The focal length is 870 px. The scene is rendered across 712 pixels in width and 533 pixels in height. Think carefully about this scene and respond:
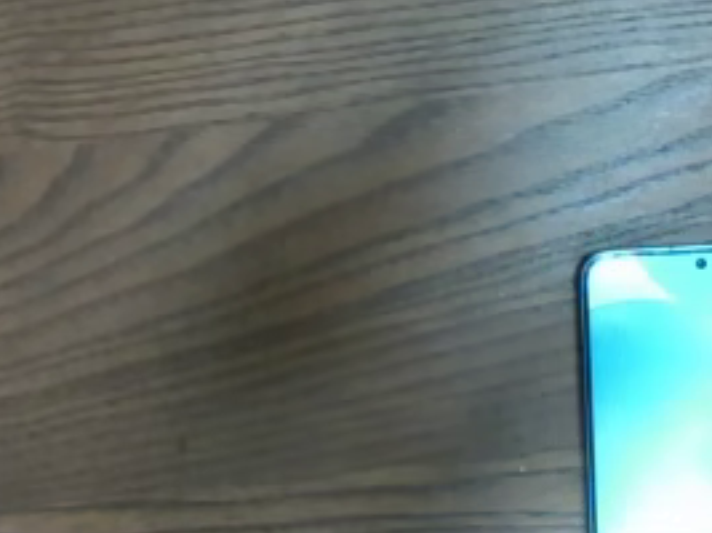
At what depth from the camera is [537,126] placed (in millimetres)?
272

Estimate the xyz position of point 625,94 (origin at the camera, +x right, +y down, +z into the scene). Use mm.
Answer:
(85, -54, 267)

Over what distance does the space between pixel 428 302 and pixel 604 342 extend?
0.058m

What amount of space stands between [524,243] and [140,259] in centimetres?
12.6

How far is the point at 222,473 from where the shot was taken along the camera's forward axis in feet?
0.977

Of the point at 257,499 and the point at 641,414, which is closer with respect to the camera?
the point at 641,414

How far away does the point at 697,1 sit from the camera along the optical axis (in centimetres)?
26.1

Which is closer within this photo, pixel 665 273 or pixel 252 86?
pixel 665 273

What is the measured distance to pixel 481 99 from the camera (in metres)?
0.274

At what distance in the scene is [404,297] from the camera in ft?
0.930

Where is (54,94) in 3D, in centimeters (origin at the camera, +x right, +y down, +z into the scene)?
(-9.6, -5.6, 29.5)

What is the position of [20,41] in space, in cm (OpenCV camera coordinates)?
(-10.7, -7.3, 29.5)

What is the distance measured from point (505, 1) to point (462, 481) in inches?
6.14

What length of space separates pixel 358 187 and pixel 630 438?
0.389 ft

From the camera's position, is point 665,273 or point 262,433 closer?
point 665,273

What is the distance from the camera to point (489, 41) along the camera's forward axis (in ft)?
0.892

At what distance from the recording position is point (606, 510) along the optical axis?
0.892 ft

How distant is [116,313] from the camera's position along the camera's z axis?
29.8cm

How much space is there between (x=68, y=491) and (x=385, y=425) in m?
0.112

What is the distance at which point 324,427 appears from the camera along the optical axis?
29.1cm

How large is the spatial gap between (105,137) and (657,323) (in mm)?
187
